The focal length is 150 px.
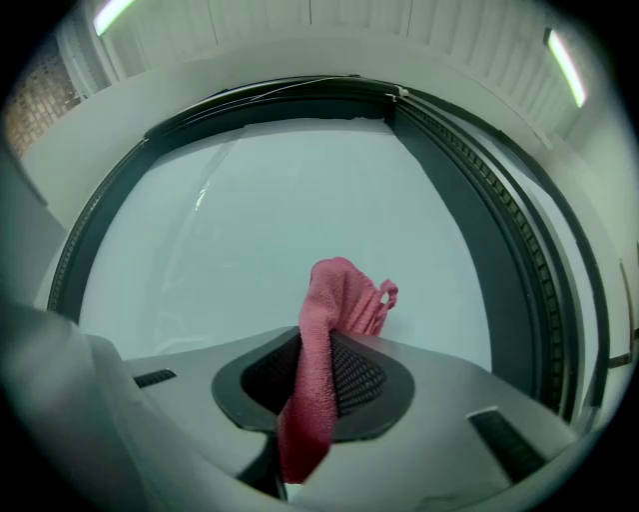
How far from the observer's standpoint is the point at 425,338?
0.114 m

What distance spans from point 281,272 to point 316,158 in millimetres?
209

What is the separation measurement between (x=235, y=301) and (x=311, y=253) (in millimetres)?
91

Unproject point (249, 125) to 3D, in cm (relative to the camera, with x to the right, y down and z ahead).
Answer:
(-19.9, -37.8, 33.9)

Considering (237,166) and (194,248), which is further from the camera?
(237,166)

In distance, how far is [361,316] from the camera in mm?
110

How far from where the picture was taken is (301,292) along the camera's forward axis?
5.44 inches

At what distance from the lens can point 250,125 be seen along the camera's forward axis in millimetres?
339

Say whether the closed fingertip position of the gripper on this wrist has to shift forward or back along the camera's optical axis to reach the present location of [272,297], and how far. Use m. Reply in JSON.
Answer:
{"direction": "forward", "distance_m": 0.030}

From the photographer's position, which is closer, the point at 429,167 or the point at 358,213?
the point at 358,213

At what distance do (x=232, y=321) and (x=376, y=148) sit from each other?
36.8 centimetres

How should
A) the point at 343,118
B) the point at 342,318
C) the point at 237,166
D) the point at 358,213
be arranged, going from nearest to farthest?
the point at 342,318
the point at 358,213
the point at 237,166
the point at 343,118

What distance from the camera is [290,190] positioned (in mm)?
200

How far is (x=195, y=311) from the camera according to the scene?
12.9 cm

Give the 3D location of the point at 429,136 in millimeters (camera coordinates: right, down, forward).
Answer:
(198, -208, 187)

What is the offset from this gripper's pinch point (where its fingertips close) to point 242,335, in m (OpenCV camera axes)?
(-0.062, 0.021, 0.014)

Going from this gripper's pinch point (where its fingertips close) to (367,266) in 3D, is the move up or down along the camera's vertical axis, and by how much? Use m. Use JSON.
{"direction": "up", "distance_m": 0.041}

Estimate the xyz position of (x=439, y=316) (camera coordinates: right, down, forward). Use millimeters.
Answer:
(124, 62, 121)

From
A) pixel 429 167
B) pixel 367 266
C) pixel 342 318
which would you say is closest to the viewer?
pixel 342 318

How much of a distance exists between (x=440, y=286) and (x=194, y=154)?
0.578 meters

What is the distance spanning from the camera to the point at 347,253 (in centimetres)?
15.5

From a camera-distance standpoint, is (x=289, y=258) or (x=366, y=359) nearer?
(x=366, y=359)

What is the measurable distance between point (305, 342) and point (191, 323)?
0.419 feet

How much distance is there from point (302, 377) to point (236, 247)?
14.5 cm

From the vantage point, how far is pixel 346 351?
77 millimetres

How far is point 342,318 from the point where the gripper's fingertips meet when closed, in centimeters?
2.7

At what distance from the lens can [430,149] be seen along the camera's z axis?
194 mm
